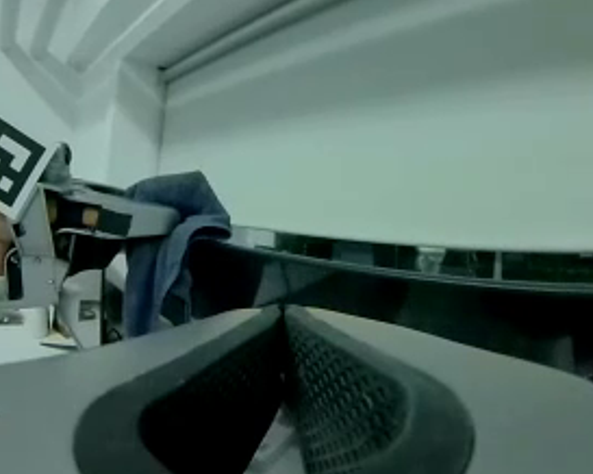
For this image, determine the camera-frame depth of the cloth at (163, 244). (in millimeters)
The camera is 292 millimeters from the cloth at (163, 244).
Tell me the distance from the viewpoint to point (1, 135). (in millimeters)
182 millimeters, roughly.
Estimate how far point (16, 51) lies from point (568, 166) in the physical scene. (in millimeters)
About 2410 millimeters, straight-line.
